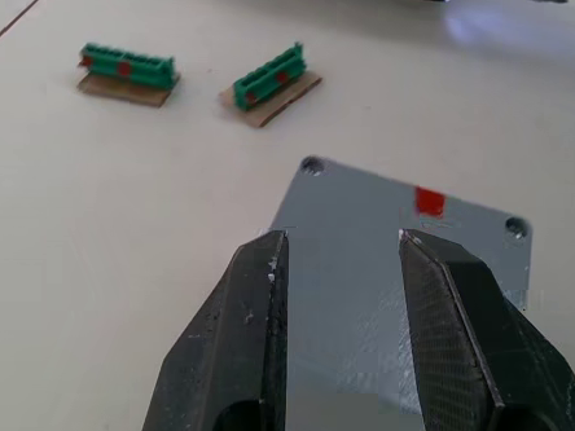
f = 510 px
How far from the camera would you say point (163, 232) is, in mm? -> 205 mm
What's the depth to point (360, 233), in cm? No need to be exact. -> 16 cm
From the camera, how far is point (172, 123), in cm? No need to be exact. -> 24 cm
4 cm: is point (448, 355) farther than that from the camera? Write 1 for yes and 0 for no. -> 1
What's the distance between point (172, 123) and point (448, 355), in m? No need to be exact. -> 0.20 m
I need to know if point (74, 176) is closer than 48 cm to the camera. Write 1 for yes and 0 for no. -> 1
